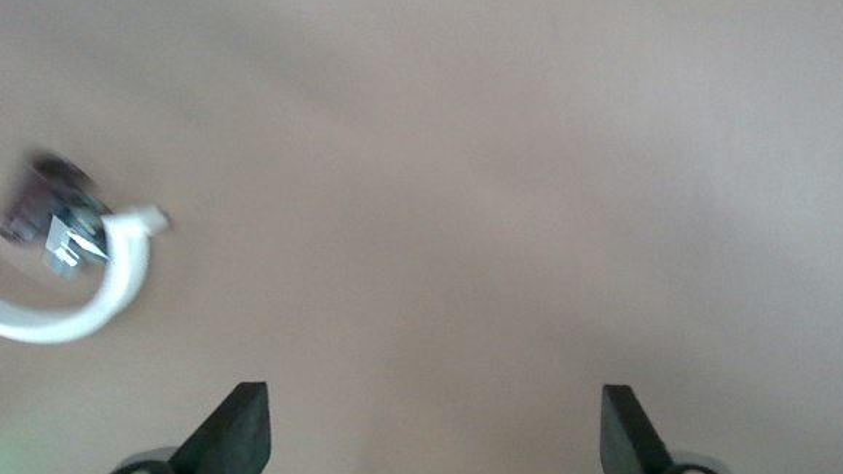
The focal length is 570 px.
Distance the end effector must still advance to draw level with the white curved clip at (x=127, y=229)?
Around 9.1 inches to go.
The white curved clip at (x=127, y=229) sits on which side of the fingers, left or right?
Left, judging by the image.
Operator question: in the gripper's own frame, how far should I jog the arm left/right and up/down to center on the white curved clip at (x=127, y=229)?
It's 9.1 inches left and 0.9 inches up in the gripper's frame.
